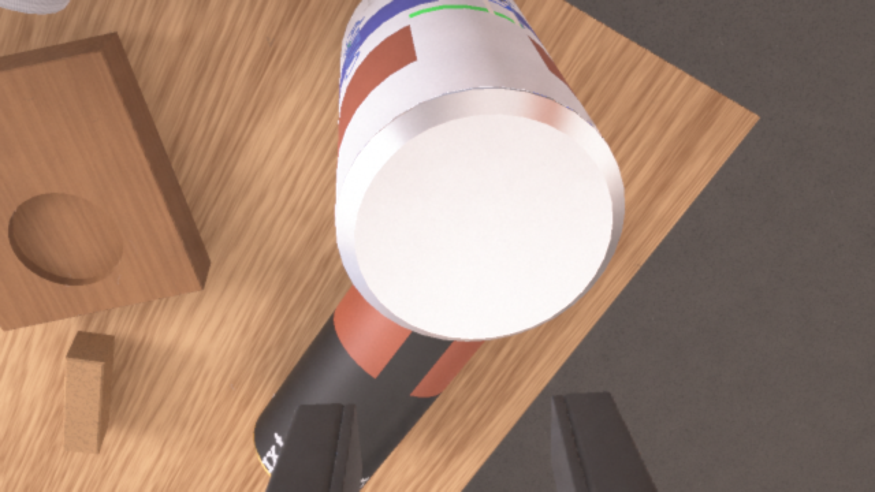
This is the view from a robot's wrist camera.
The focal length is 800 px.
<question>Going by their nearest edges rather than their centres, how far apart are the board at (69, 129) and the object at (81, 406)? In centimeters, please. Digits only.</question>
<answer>1.8</answer>
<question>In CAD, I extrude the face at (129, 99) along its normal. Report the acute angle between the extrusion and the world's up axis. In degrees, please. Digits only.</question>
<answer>88</answer>
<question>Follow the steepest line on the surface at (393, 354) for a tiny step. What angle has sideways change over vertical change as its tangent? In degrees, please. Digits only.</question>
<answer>70</answer>
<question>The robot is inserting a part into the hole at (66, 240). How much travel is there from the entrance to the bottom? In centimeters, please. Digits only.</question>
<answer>0.5</answer>
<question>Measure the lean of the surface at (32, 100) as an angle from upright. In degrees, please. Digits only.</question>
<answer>90</answer>
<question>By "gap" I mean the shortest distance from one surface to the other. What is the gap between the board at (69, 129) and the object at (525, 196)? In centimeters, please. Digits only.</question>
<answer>7.0</answer>
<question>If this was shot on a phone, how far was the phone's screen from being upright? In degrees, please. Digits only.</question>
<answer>58</answer>
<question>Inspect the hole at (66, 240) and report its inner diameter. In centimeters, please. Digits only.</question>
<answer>3.9</answer>
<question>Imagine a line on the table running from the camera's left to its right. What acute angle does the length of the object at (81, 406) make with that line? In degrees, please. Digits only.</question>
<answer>75</answer>
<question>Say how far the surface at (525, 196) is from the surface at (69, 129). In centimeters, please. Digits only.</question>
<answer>16.8</answer>
